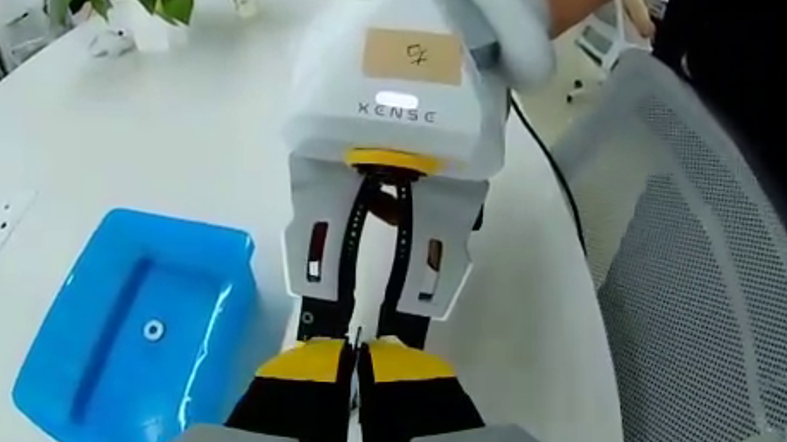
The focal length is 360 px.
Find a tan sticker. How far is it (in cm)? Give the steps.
Position in the image: (397, 54)
Opposite edges: (365, 51), (461, 60)
Apparent span = √((461 - 365)² + (60 - 51)²) = 96 px
True span ≈ 2.5 cm
Depth = focal length · true span / apparent span = 360 · 2.5 / 96 = 9.4 cm
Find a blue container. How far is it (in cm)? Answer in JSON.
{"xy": [133, 360], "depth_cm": 19.0}
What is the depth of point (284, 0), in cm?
82.6
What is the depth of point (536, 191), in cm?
32.7
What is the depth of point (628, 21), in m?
1.409
